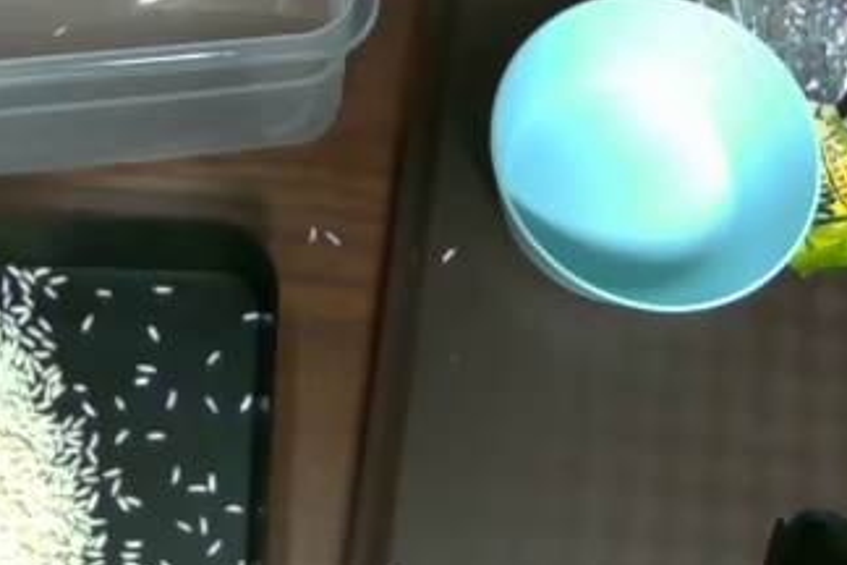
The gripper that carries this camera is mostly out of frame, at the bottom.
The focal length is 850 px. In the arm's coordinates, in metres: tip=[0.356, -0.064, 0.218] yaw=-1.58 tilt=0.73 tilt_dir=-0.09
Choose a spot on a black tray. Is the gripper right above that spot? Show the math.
Black tray: at (213, 257)
Spot straight below the gripper: (324, 515)
Error right in the image ≈ -0.046 m
Error up in the image ≈ 0.096 m
Image right, in the arm's axes = (cos(yaw), sin(yaw)) = (cos(-1.58), sin(-1.58)) = (-0.009, -1.000)
Image up, in the arm's axes = (-sin(yaw), cos(yaw)) = (1.000, -0.009)
Move = error right · image right + error up · image up = -0.046 · (-0.009, -1.000) + 0.096 · (1.000, -0.009) = (0.096, 0.045) m
Goal = tip + move = (0.356, -0.064) + (0.096, 0.045) = (0.452, -0.019) m
Distance to move = √(0.096² + 0.045²) = 0.106 m
Lined up (within 0.02 m)? 0.106 ≥ 0.02, so no
